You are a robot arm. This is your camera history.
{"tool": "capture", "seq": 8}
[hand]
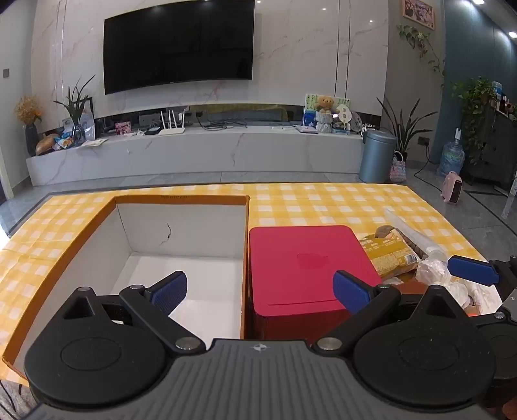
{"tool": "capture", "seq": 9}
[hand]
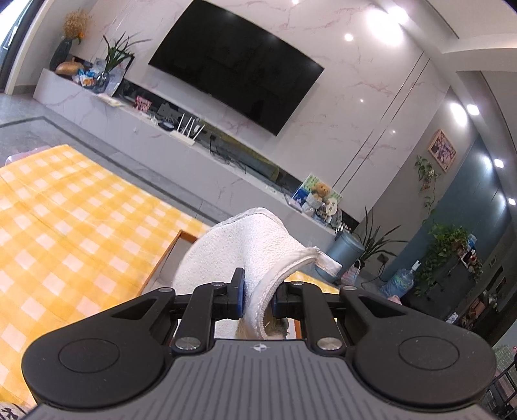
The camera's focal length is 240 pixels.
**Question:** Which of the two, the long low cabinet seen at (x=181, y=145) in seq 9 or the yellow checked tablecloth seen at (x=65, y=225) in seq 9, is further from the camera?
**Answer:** the long low cabinet

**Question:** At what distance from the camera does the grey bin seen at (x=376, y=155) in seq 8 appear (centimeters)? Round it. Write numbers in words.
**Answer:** one hundred fifty-seven centimetres

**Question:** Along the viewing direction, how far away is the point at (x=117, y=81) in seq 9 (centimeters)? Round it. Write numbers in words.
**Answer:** one hundred fifty-four centimetres

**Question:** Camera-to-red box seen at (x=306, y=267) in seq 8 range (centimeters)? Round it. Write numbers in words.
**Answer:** twenty-one centimetres

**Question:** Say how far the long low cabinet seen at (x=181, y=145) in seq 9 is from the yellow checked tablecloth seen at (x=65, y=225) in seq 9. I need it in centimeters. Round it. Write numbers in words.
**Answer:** one hundred forty-one centimetres

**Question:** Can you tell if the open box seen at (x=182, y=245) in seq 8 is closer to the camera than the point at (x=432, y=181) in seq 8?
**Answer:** yep

